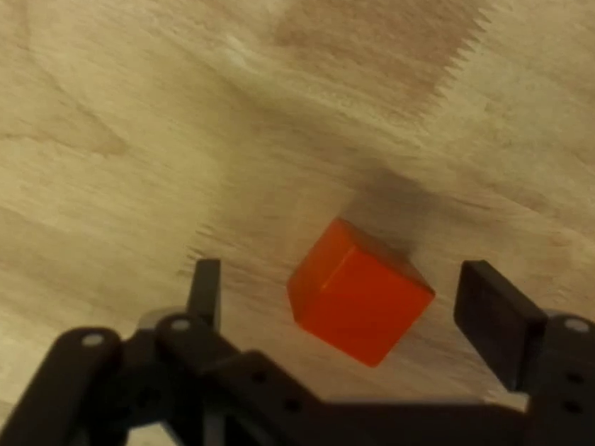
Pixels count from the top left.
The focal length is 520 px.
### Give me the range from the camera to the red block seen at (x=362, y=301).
6.3 inches

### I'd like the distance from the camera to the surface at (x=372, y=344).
6.5 inches

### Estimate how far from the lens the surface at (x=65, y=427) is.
3.3 inches

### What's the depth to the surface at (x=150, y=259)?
7.2 inches

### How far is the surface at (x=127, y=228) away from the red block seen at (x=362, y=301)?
3.3 inches

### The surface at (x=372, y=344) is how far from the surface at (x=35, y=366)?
5.0 inches

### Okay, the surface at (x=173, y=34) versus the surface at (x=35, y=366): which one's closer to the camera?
the surface at (x=173, y=34)

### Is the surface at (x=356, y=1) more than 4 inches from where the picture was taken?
yes

